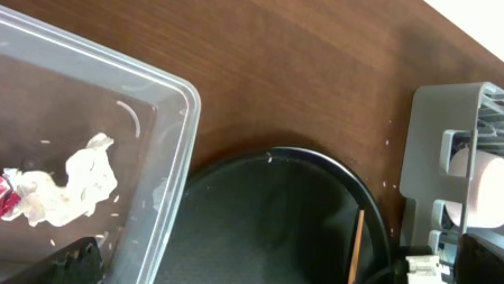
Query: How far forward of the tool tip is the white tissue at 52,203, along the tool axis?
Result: 0.163 m
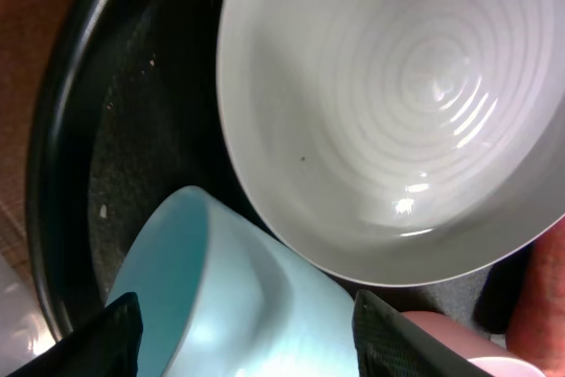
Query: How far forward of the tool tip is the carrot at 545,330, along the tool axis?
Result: 0.061 m
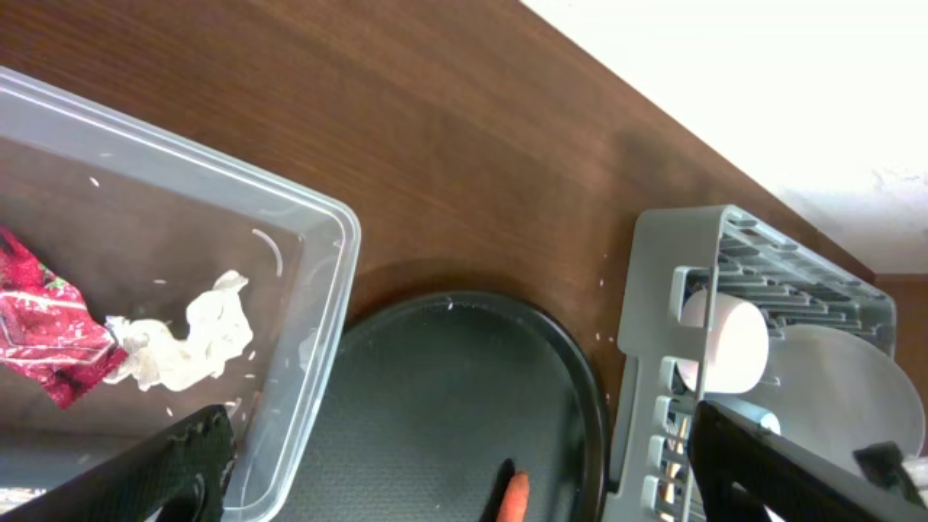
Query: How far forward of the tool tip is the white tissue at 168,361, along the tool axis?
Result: 0.163 m
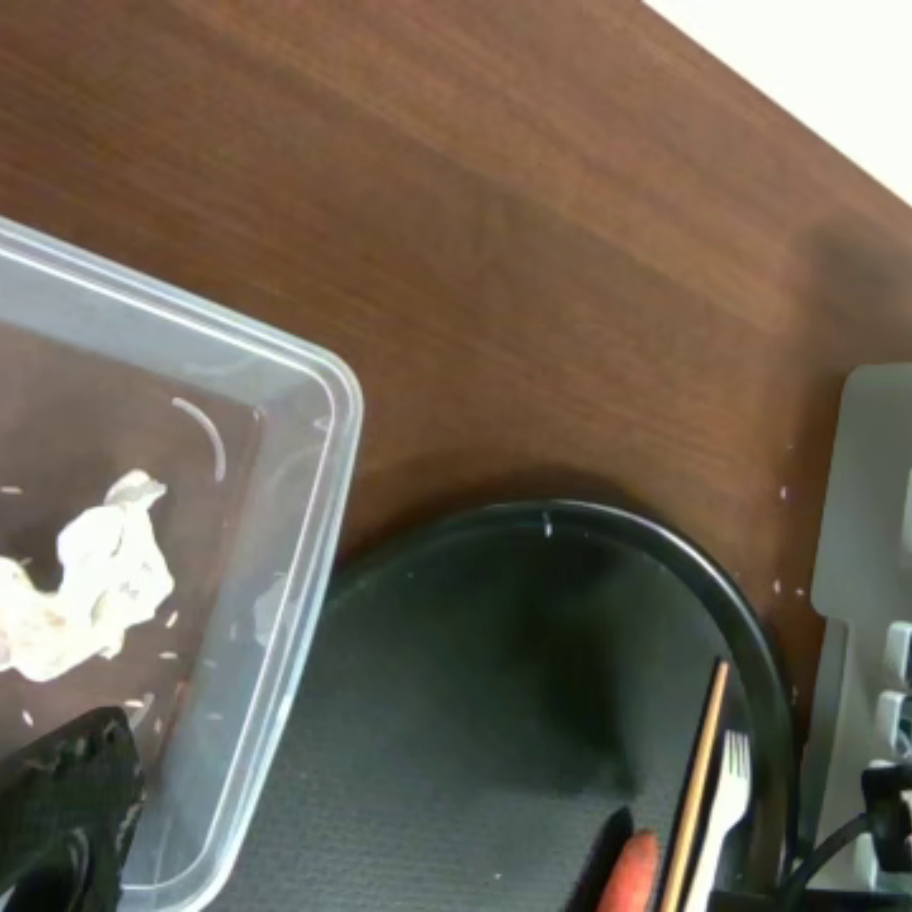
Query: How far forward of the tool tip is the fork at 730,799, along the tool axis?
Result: 0.272 m
